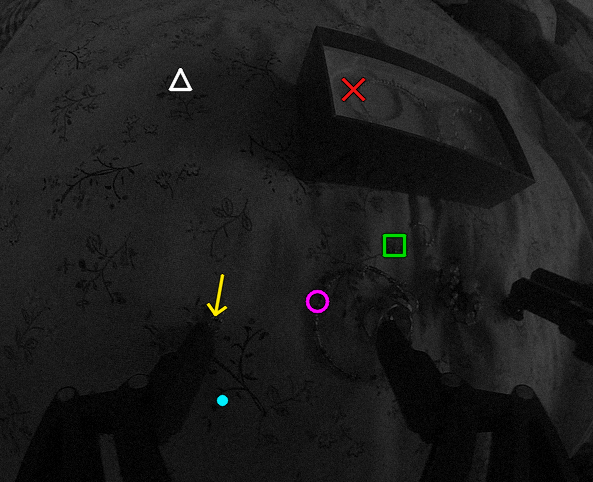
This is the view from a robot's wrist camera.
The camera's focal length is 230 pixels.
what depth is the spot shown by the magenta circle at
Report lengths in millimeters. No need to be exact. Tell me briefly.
Close to 136 mm.

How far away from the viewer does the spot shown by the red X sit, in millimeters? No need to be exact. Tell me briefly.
Estimated at 150 mm.

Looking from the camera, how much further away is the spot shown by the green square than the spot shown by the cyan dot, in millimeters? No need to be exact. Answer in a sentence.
It's 56 mm farther away.

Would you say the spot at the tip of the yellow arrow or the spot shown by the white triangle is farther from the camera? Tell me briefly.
Looks like the spot shown by the white triangle.

